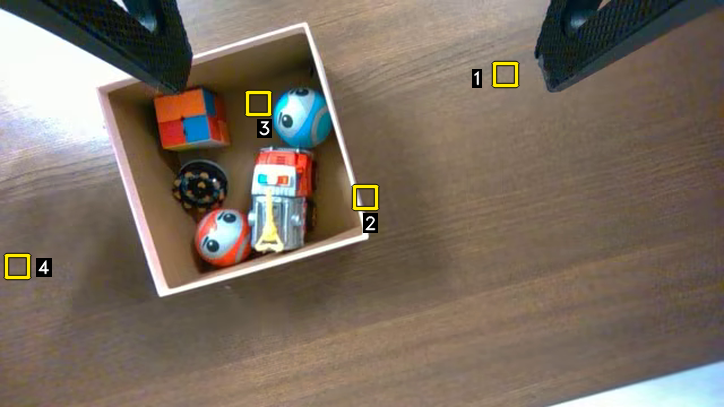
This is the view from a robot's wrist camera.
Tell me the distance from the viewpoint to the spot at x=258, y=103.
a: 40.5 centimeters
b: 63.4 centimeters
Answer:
a: 40.5 centimeters
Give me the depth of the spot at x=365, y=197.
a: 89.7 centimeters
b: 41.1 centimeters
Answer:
b: 41.1 centimeters
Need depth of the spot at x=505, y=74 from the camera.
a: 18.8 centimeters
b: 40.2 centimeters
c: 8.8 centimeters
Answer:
b: 40.2 centimeters
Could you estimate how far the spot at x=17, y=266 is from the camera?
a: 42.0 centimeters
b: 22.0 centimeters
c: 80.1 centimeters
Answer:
a: 42.0 centimeters
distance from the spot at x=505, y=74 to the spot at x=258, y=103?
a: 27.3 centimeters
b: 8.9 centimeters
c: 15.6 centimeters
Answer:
a: 27.3 centimeters
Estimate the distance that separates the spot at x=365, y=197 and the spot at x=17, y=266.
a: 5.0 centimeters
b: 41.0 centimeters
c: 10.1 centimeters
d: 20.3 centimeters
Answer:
b: 41.0 centimeters
